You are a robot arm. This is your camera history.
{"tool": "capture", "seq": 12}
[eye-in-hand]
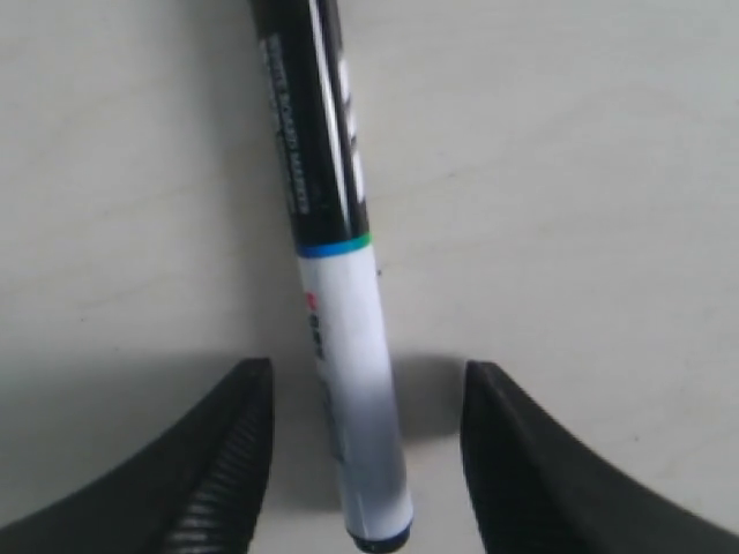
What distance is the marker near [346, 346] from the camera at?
0.107 m

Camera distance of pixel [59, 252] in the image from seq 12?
0.120 m

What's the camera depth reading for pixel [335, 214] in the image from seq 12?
0.099 m

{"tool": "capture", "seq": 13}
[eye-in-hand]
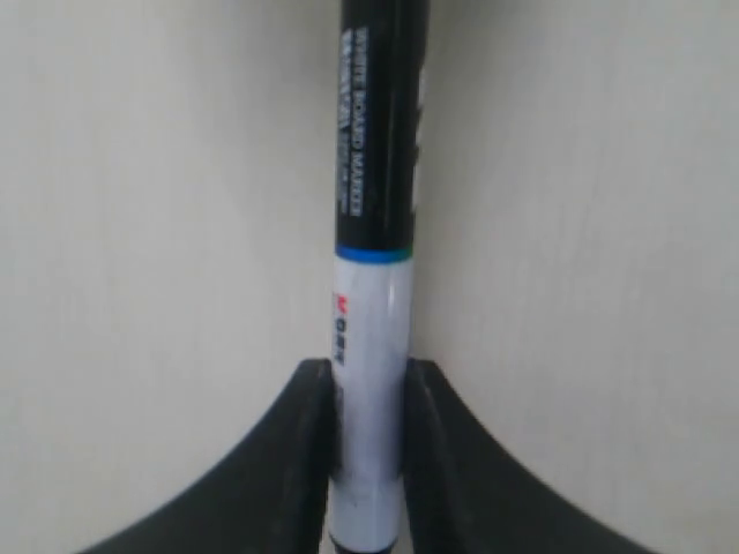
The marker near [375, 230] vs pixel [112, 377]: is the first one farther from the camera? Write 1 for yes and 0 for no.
0

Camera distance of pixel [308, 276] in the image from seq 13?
0.138 m

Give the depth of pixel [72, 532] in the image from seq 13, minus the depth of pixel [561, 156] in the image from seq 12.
0.078 m

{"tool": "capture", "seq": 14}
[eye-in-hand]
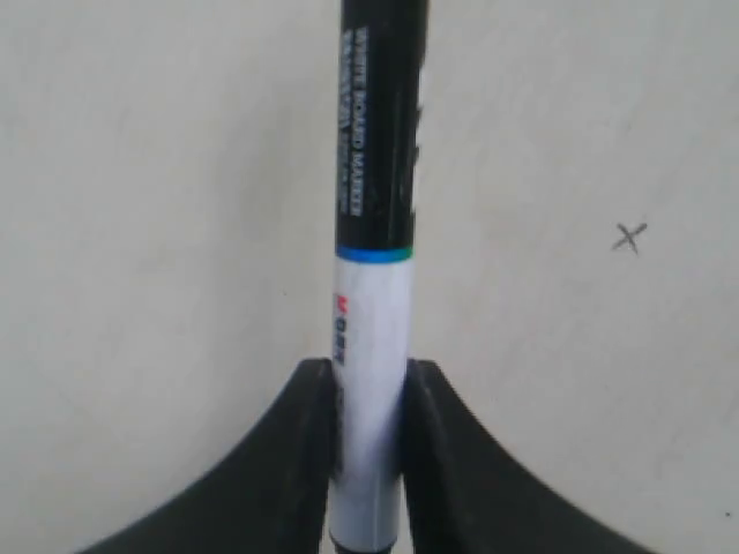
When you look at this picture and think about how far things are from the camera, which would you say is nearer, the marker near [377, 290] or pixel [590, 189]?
The marker near [377, 290]

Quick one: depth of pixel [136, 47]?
0.150 m

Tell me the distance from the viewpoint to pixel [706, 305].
0.145 m

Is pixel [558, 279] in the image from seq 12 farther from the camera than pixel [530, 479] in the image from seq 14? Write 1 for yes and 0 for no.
1

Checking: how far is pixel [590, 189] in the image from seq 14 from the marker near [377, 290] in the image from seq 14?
0.072 m

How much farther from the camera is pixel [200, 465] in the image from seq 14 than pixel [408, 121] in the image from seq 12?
0.093 m

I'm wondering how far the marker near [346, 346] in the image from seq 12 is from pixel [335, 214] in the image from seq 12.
0.026 m

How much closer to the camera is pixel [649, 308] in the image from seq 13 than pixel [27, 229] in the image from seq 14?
0.068 m

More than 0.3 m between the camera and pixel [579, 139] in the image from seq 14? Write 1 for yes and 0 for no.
0

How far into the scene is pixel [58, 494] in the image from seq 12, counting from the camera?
0.138 m

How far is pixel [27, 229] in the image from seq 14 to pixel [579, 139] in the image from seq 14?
0.163 m

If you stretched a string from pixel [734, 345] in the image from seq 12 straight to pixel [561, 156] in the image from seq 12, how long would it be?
0.055 m

